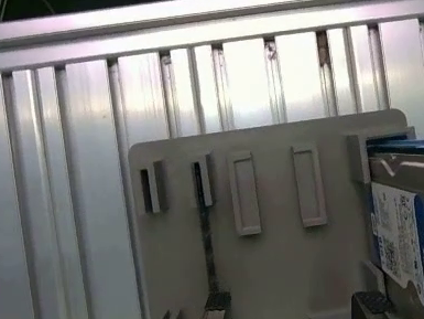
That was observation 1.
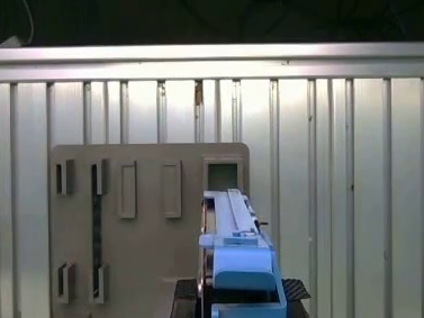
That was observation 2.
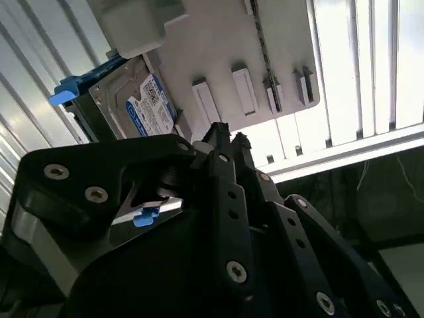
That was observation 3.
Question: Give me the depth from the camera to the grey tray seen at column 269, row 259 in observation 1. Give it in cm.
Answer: approximately 32.3 cm

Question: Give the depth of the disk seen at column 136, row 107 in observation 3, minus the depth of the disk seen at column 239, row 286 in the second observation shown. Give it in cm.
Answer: 8.7 cm

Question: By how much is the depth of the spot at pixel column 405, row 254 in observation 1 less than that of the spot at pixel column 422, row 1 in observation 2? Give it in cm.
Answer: 104.8 cm

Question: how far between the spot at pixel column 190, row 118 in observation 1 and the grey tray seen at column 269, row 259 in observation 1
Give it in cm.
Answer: approximately 12.0 cm

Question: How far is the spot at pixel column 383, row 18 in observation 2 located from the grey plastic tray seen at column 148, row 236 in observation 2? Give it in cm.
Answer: approximately 110.8 cm

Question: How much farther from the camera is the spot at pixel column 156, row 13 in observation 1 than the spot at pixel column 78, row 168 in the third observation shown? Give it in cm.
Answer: 25.7 cm

